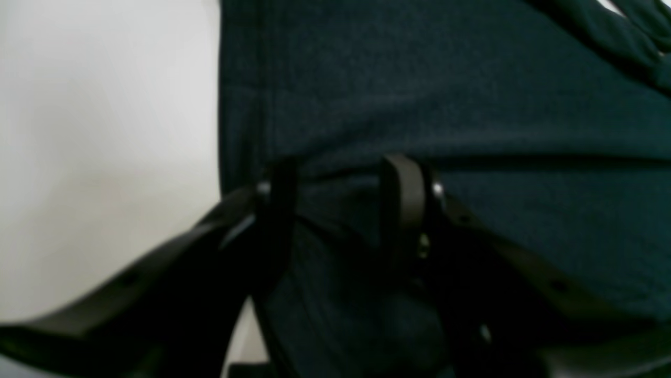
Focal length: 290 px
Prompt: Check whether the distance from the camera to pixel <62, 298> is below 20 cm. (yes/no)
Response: Yes

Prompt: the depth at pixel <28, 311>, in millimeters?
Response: About 94 mm from the camera.

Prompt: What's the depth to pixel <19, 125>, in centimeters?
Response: Pixel <19, 125> sits about 9.8 cm away.

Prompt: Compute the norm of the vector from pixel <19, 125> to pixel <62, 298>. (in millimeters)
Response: That's roughly 63 mm.

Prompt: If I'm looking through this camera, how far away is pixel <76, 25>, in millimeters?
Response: 107 mm.

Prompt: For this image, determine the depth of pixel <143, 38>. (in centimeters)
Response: About 11.3 cm from the camera.

